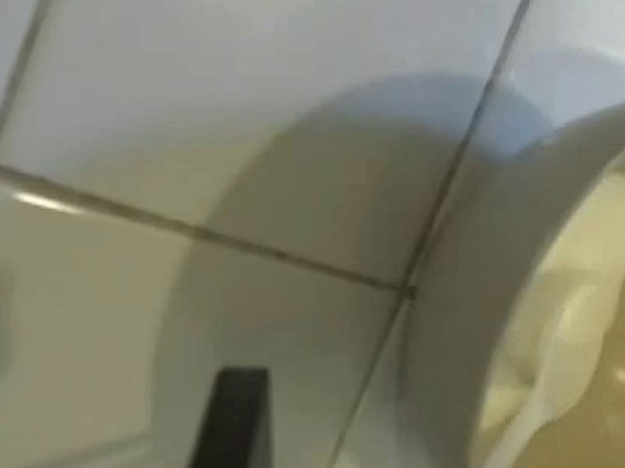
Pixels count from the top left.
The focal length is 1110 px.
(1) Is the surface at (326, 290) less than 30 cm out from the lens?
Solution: Yes.
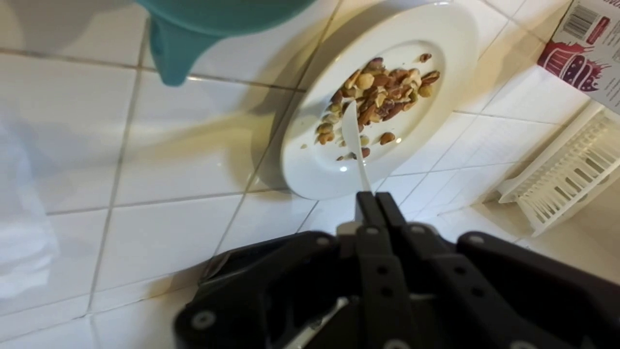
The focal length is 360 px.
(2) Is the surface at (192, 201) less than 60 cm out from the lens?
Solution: Yes.
